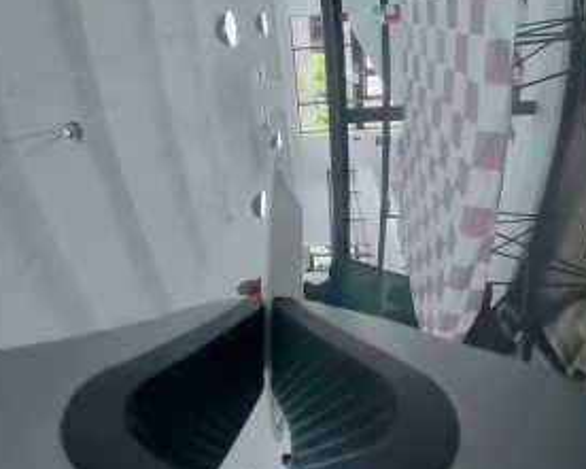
Seen from the camera, the spot at pixel column 463, row 64 lies at a depth of 23.9 inches.
The distance between the lens and the spot at pixel column 372, row 296 is 65.8 inches.
In the real scene, the spot at pixel column 463, row 64 and the spot at pixel column 372, row 296 are separated by 49.7 inches, point to point.
The range from the camera to the spot at pixel column 476, row 181 is 26.7 inches.
